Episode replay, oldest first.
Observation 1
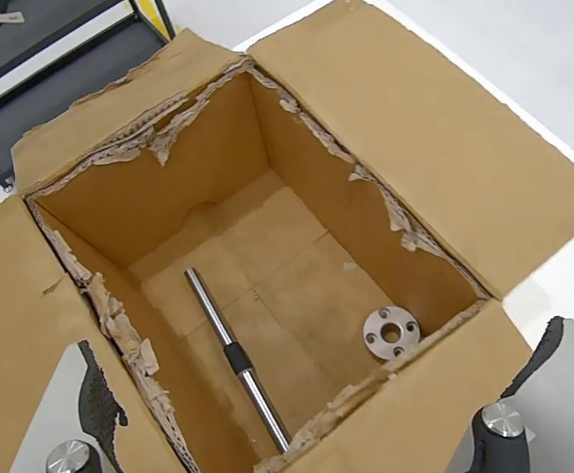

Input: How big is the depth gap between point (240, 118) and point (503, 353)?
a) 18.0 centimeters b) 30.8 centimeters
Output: a
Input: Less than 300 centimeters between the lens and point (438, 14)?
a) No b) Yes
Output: b
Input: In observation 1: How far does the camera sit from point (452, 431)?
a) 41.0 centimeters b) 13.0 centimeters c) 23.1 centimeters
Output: c
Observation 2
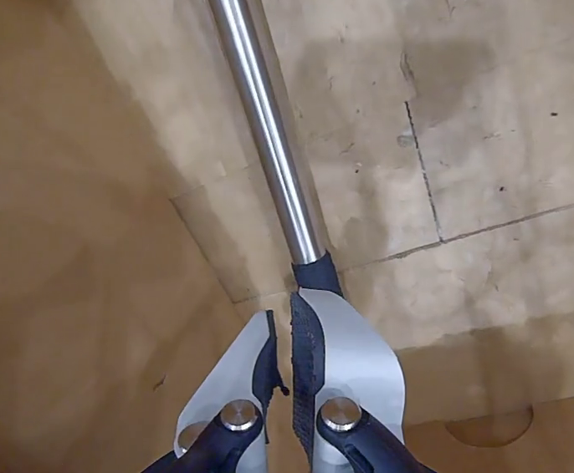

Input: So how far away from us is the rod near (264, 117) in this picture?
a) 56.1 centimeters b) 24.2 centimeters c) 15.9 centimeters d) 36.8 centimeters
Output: c
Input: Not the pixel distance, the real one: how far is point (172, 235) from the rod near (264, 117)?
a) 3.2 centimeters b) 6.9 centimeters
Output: b
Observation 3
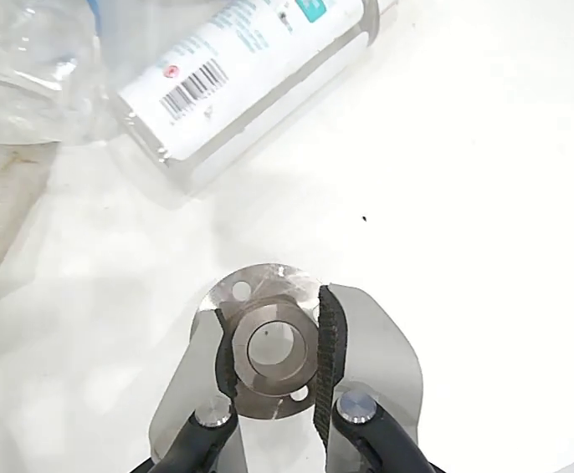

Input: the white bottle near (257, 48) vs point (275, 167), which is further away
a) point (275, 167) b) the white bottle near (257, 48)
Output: a
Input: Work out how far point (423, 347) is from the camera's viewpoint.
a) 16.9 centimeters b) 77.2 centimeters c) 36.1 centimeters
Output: a
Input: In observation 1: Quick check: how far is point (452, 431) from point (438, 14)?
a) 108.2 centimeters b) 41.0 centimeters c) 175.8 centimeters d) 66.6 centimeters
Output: c
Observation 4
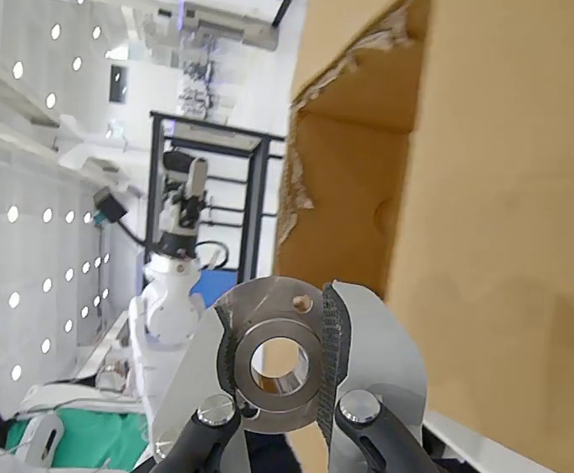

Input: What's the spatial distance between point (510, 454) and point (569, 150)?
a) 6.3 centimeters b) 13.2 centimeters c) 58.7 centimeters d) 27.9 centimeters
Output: d
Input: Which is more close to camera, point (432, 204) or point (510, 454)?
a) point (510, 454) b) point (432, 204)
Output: b
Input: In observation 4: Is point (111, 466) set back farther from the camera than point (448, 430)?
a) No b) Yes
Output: b
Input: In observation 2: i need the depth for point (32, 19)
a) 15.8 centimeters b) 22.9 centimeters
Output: a
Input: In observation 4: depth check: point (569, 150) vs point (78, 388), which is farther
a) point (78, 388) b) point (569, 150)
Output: a
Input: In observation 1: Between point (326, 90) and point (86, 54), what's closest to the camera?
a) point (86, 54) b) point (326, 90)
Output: b
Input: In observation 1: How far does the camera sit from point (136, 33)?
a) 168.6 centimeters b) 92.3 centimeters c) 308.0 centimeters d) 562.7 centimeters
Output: a
